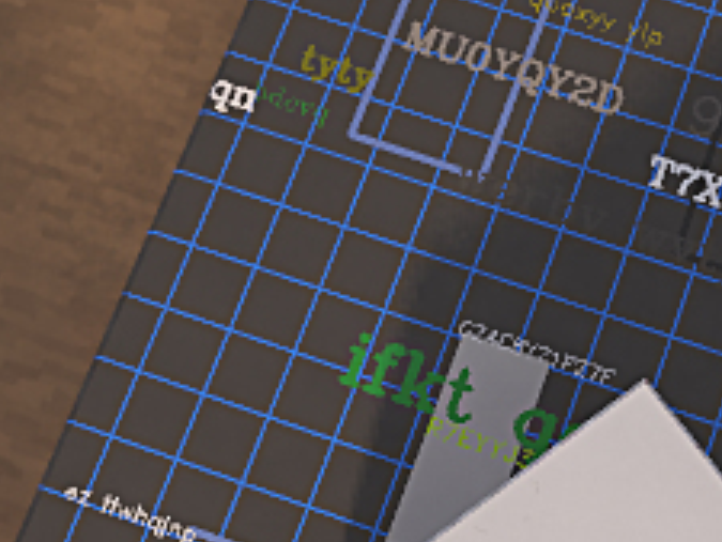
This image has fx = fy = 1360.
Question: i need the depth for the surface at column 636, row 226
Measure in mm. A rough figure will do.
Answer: about 266 millimetres

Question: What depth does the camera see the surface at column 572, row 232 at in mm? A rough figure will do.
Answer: about 267 millimetres

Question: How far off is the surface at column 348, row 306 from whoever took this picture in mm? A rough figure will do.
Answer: about 268 millimetres

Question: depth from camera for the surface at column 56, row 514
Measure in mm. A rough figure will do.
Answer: about 262 millimetres

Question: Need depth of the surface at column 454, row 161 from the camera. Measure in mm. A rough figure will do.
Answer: about 274 millimetres

